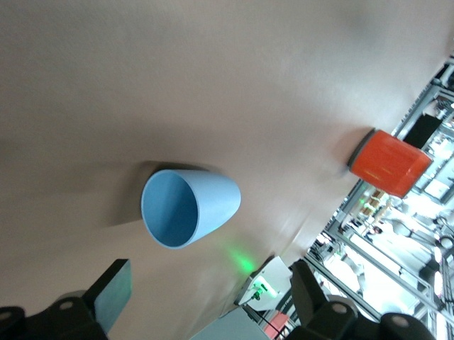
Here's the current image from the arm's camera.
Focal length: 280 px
How do I reposition the tool tip sideways and up or down so it's aimed at the cup? Reply in plain English.
The alignment correction needed for the cup in the tool frame is 3.9 centimetres to the left and 0.6 centimetres up.

how far do the fingers have to go forward to get to the cup
Reply in plain English.
The cup lies ahead of the gripper tips, along the gripper axis, by 17.0 centimetres.

